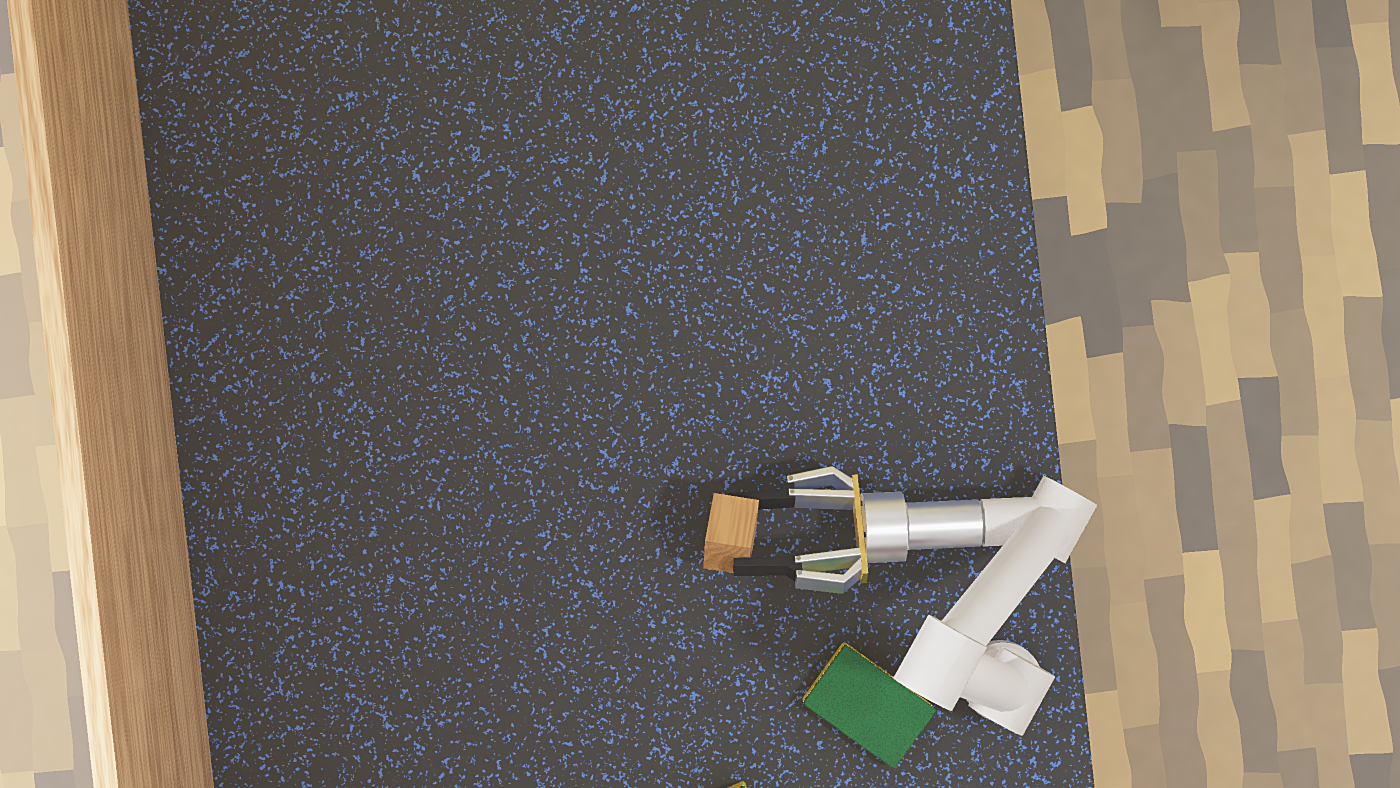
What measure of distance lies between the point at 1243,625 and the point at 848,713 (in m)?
0.821

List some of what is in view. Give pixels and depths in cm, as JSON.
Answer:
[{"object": "block", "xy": [729, 531], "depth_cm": 296.4}]

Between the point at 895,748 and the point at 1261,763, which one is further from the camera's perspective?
the point at 1261,763

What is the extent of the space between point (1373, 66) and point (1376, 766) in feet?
2.707

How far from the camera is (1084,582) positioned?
3698 mm

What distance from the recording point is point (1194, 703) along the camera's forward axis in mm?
3700

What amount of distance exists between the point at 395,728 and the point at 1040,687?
2.081ft

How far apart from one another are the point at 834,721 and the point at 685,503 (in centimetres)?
25.7

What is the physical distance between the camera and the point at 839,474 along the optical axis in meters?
3.016

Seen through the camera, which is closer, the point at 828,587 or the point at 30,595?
the point at 828,587

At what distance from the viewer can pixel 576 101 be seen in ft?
10.078

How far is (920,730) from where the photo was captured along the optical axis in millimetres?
3048

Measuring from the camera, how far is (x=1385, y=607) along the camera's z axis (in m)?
3.700

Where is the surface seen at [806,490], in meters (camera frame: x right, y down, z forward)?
(0.102, 0.092, 3.005)

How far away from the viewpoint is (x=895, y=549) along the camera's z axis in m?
2.976

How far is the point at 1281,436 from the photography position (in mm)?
3697

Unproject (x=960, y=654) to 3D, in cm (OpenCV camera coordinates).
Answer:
(22.7, 22.7, 273.1)
